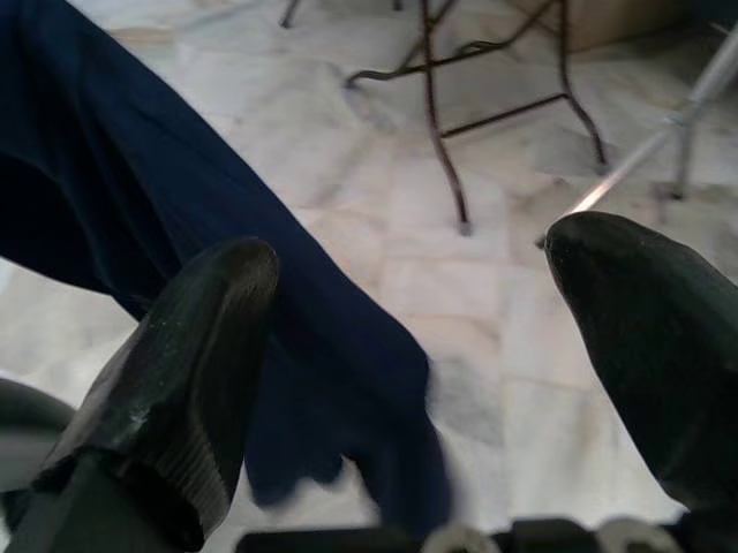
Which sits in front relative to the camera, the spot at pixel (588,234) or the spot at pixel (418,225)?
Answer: The spot at pixel (588,234) is closer to the camera.
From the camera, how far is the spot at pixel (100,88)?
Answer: 0.131 m from the camera.
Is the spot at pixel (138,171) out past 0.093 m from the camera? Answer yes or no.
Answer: Yes.
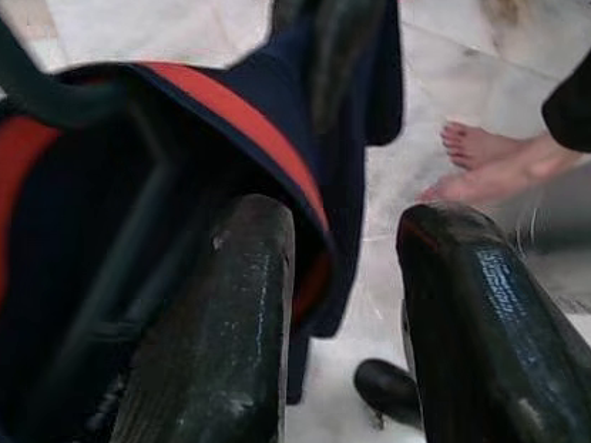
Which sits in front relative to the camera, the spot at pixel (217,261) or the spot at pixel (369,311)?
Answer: The spot at pixel (217,261) is closer to the camera.
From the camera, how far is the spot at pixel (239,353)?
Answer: 0.060 m from the camera.
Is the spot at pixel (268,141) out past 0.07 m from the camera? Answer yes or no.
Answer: Yes.
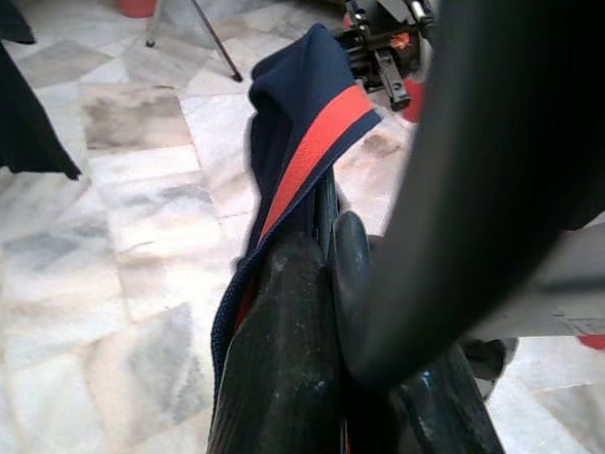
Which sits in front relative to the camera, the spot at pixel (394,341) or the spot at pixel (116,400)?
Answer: The spot at pixel (394,341) is closer to the camera.
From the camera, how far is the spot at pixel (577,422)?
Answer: 0.879 m from the camera.
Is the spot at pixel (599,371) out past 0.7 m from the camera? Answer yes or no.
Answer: Yes.
